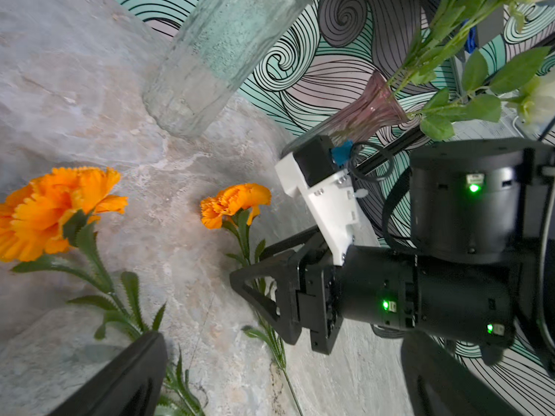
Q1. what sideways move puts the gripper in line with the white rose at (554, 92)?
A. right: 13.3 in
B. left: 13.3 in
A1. A.

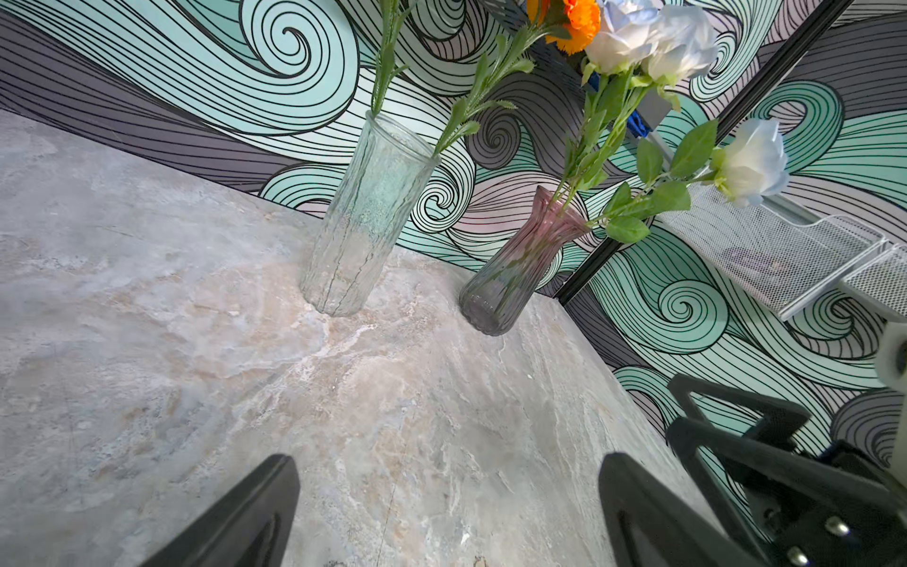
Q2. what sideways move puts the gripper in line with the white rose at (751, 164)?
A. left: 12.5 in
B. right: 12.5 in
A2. B.

